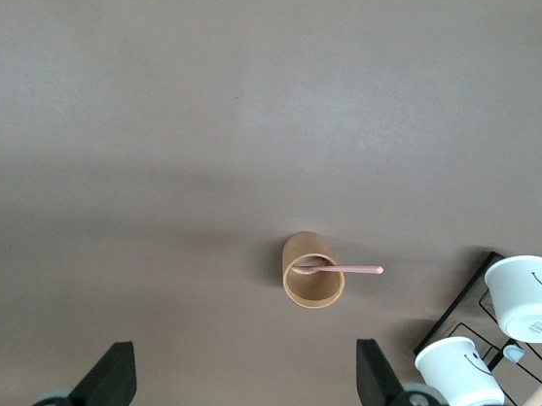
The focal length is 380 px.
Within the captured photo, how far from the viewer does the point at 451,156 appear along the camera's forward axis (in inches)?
23.58

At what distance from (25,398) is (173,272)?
1.242 ft

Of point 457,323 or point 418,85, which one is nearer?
point 418,85

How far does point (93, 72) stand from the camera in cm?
58.4

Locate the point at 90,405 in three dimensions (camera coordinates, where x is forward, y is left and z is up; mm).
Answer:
(113, 55, -62)

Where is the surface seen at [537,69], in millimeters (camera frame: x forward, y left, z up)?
(573, -409, 205)

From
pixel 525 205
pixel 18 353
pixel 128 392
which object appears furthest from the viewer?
pixel 18 353

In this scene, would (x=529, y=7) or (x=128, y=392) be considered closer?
(x=128, y=392)

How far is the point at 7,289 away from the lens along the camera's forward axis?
25.46 inches

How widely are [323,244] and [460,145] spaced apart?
0.270 metres

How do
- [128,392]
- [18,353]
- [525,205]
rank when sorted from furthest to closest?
[18,353]
[525,205]
[128,392]

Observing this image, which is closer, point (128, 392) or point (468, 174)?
point (128, 392)

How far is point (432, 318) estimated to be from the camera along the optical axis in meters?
0.646

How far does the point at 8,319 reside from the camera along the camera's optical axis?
2.154ft

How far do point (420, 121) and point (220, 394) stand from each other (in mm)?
586

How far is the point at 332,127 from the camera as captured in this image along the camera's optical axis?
1.951ft

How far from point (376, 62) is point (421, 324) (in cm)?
44.6

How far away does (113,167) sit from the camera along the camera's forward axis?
60.9cm

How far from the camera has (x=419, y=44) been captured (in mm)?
570

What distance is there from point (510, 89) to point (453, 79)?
9.0cm

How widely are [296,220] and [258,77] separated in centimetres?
23.5

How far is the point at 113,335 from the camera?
66.0cm

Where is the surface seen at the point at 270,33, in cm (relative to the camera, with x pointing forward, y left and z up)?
(57.1, 0.1, 25.7)
